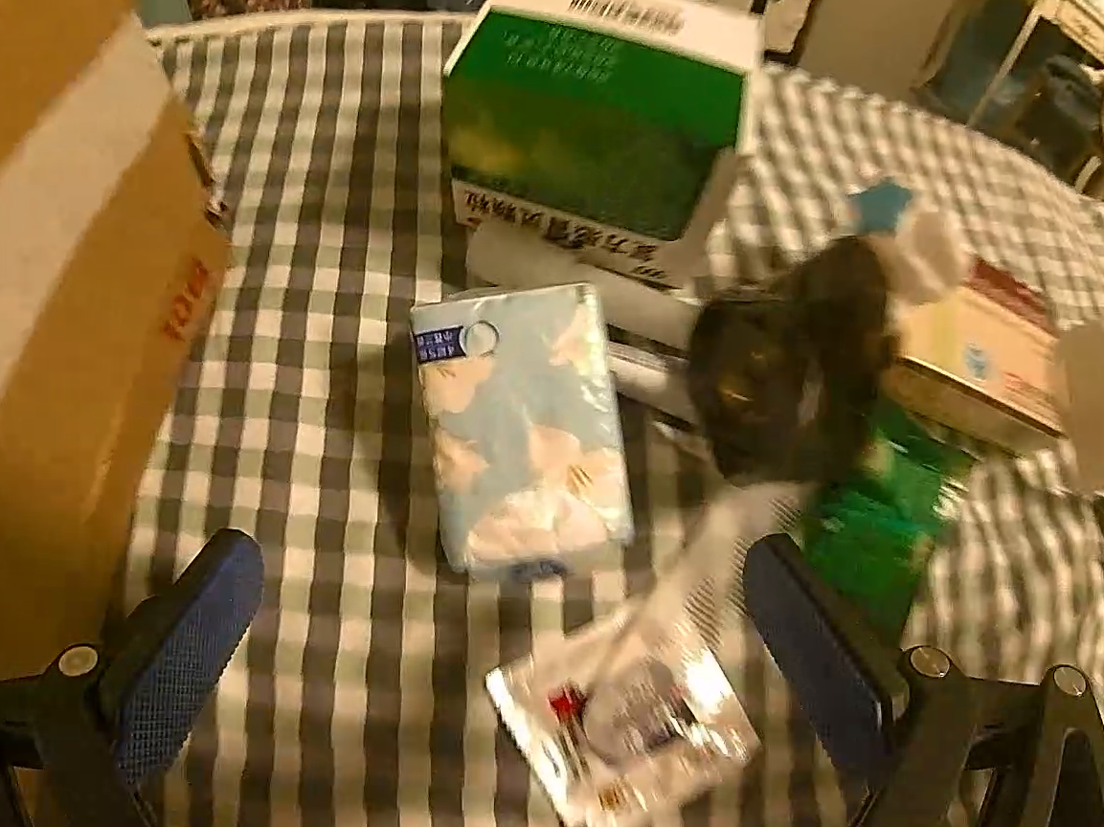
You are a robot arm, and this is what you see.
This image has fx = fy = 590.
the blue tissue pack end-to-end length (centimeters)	7.7
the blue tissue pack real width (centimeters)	4.9
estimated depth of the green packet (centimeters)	14.9
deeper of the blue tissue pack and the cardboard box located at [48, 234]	blue tissue pack
